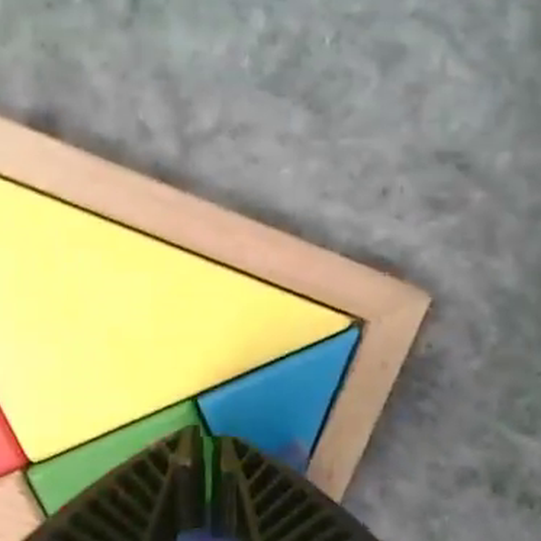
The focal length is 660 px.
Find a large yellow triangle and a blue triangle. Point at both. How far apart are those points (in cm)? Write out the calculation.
Large yellow triangle: at (93, 322), depth ≈ 13.2 cm
Blue triangle: at (273, 408), depth ≈ 13.7 cm
Gap across the image ≈ 4.0 cm
Depth gap = 13.7 − 13.2 = 0.5 cm
Straight-line distance = √(gap across the image² + depth gap²) = √(4.0² + 0.5²) = 4.0 cm
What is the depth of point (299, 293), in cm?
13.3
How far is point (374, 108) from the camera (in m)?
0.133
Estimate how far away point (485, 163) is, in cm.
13.6
